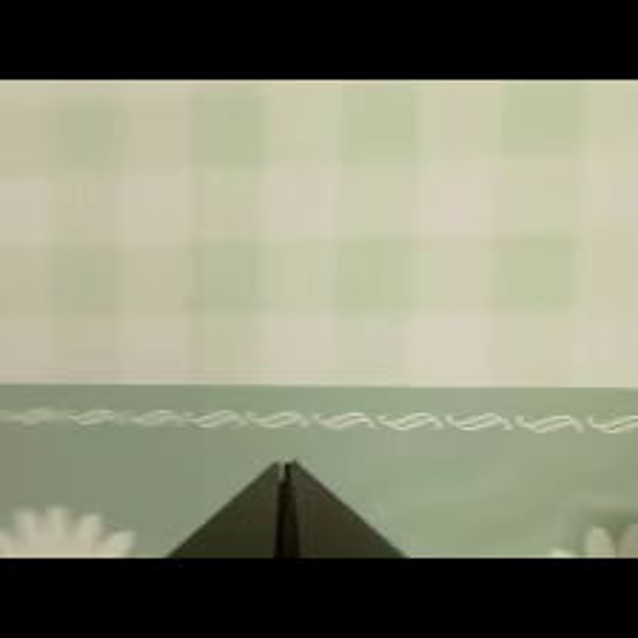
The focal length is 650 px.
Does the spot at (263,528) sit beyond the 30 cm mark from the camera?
No

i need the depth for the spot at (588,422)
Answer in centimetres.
34.6 cm

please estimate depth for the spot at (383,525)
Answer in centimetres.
36.9 cm

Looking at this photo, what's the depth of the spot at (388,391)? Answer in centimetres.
36.0 cm

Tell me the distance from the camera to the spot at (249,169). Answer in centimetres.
35.1 cm

